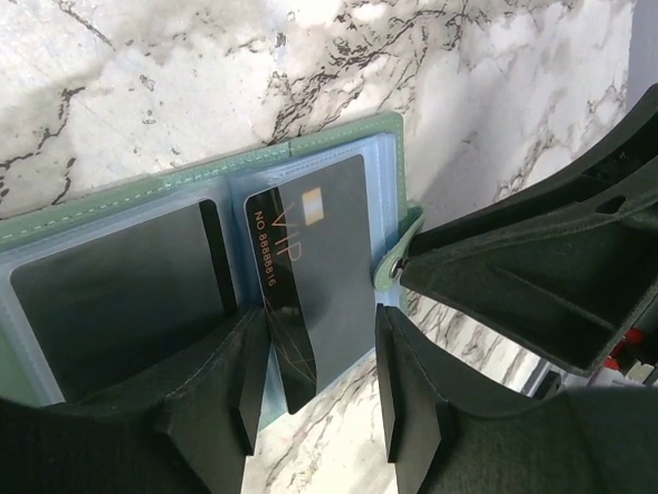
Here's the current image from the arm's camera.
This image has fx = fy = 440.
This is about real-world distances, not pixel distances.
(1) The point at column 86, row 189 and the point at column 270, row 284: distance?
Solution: 5.8 centimetres
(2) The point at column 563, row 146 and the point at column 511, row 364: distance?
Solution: 17.3 centimetres
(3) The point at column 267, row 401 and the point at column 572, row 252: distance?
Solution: 12.4 centimetres
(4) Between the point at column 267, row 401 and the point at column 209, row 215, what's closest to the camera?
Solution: the point at column 209, row 215
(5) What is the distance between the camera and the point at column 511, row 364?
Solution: 34.7 centimetres
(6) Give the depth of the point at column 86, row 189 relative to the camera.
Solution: 11.2 centimetres
